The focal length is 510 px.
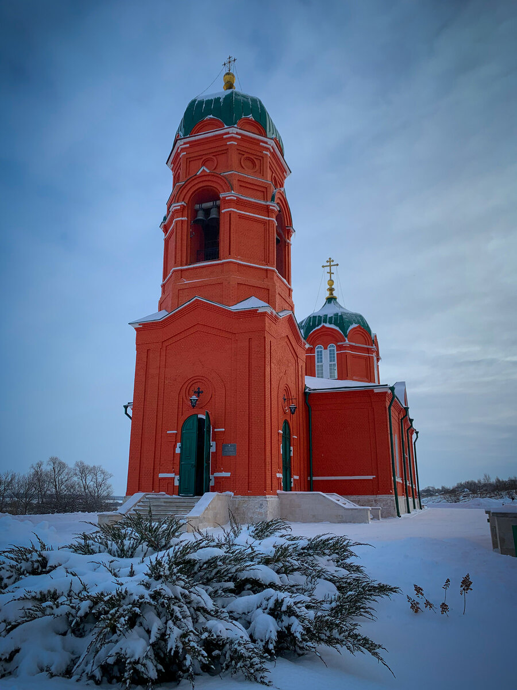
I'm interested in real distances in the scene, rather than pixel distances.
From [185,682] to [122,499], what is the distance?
496 inches

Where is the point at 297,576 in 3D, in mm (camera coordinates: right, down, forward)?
(393, 2345, 5223)

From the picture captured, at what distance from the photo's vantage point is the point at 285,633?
12.8 ft

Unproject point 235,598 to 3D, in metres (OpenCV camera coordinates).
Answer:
(-0.18, 2.02, 4.11)

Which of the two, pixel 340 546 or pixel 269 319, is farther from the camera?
pixel 269 319

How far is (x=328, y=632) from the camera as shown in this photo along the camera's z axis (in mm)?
4047

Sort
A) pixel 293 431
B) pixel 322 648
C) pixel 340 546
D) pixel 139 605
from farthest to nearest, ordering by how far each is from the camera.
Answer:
pixel 293 431, pixel 340 546, pixel 322 648, pixel 139 605

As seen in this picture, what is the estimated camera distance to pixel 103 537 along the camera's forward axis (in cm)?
470

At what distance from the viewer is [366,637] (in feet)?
12.5

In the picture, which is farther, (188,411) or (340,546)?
(188,411)

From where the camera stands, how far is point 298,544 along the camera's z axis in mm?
5504

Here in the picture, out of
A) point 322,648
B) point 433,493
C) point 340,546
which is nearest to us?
point 322,648

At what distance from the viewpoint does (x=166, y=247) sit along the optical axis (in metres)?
18.0

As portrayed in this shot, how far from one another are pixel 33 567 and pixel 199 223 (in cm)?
1441

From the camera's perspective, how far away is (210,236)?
17625mm

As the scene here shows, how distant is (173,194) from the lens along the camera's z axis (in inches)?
691

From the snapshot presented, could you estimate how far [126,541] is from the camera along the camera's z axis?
461 centimetres

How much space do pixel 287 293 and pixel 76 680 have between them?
15.2 meters

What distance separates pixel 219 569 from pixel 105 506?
22.7m

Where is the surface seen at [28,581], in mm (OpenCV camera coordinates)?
(-1736, 1779, 3885)

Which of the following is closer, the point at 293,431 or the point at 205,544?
the point at 205,544

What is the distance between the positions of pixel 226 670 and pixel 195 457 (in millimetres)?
10977

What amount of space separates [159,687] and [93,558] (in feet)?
3.88
